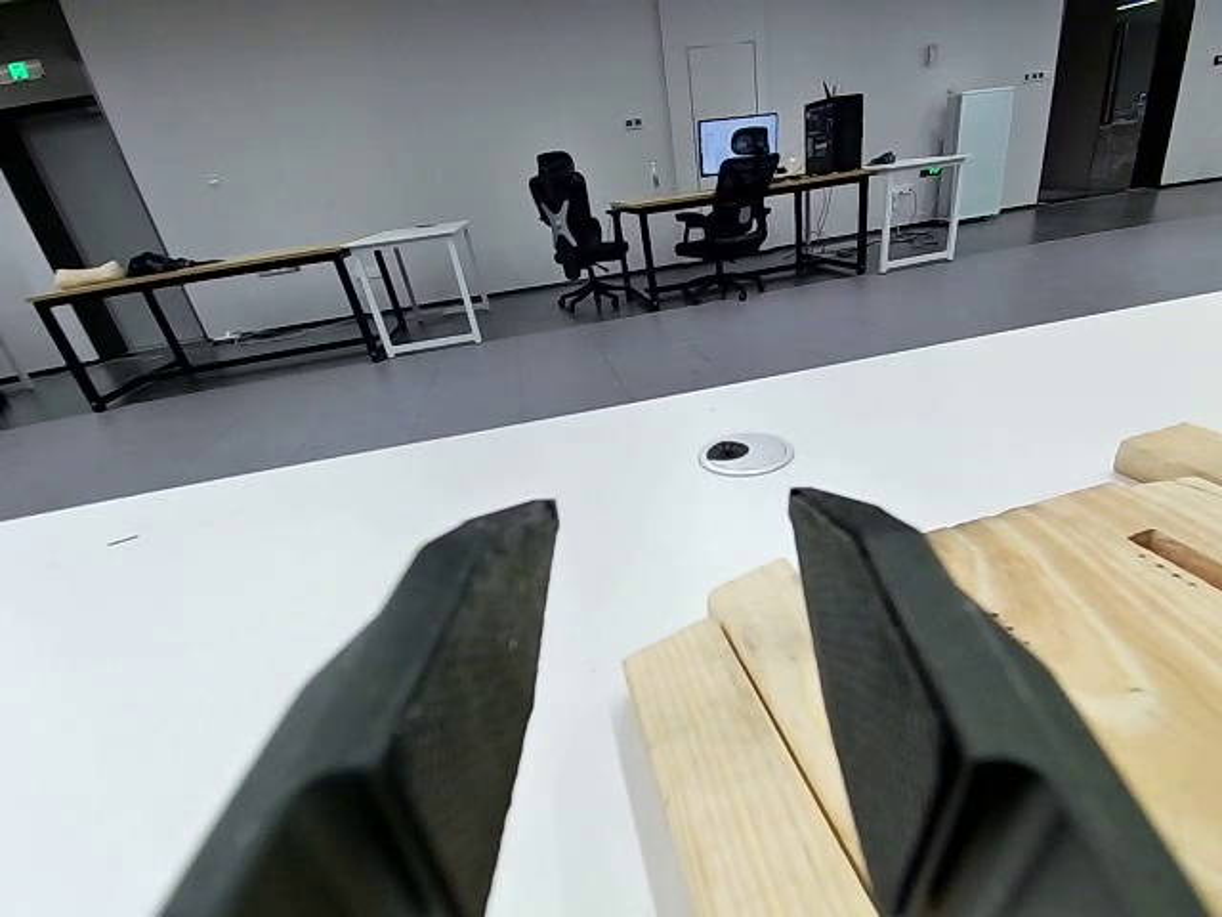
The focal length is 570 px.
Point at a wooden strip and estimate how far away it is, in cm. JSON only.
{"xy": [757, 845], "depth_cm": 14.0}
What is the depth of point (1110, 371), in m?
0.442
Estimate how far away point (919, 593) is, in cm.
6.4
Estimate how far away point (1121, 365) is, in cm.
45.0
